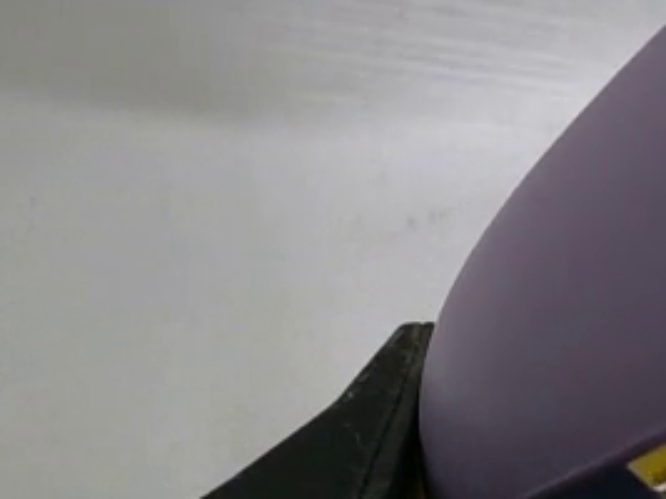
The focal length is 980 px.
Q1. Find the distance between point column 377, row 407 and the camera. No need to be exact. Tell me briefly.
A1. It's 11 cm away.

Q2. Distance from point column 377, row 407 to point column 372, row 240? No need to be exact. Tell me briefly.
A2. Around 21 cm, point to point.

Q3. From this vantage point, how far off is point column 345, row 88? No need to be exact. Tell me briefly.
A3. About 29 cm from the camera.

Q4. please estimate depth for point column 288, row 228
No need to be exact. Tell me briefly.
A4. The camera is 31 cm from point column 288, row 228.

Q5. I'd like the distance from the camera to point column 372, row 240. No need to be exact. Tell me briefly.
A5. Estimated at 32 cm.

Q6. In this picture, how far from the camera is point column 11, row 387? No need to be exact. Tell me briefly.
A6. It's about 34 cm away.

